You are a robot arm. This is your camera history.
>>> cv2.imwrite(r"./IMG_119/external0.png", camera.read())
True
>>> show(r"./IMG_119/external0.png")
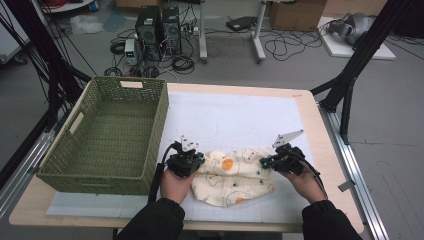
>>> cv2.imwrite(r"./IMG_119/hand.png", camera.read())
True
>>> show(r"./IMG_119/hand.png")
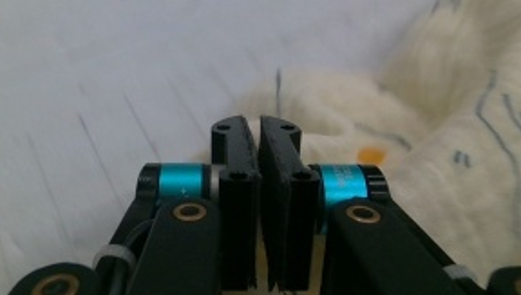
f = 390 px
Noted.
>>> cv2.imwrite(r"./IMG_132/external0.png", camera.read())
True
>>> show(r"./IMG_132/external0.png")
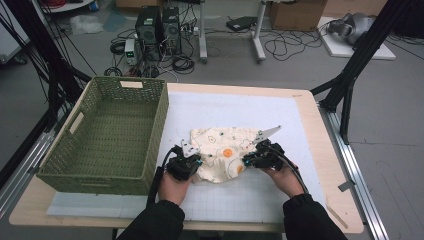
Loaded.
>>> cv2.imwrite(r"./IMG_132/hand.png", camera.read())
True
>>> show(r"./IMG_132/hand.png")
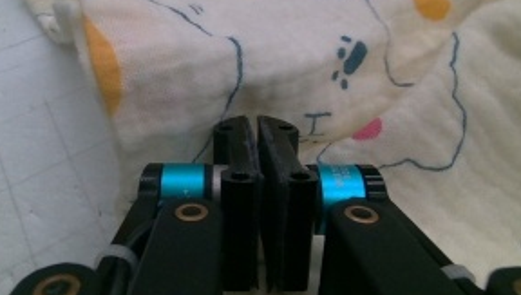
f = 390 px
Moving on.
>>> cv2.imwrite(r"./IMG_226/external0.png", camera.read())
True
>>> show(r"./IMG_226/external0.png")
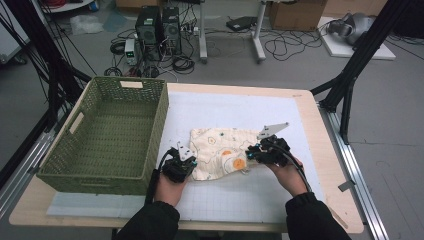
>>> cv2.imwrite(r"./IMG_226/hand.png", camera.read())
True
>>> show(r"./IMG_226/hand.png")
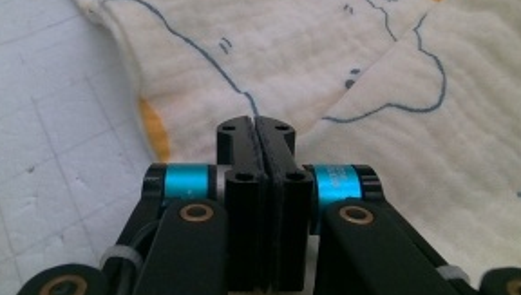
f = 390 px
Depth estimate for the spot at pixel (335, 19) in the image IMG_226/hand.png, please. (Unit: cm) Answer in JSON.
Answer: {"estimate_cm": 15.1}
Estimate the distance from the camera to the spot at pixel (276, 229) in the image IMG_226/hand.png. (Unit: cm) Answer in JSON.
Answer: {"estimate_cm": 8.0}
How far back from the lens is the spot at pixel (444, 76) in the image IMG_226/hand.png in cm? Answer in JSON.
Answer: {"estimate_cm": 12.0}
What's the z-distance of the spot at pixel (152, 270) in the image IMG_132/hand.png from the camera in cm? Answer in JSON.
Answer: {"estimate_cm": 5.5}
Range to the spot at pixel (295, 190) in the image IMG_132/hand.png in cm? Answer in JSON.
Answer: {"estimate_cm": 7.7}
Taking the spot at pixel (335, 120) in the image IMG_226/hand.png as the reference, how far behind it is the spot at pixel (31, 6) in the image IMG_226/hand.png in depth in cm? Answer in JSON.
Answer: {"estimate_cm": 3.9}
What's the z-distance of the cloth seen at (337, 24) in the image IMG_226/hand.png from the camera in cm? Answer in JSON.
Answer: {"estimate_cm": 14.9}
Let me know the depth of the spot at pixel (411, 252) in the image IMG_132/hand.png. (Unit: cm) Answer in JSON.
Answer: {"estimate_cm": 6.4}
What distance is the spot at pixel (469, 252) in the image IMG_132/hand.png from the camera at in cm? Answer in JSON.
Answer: {"estimate_cm": 9.9}
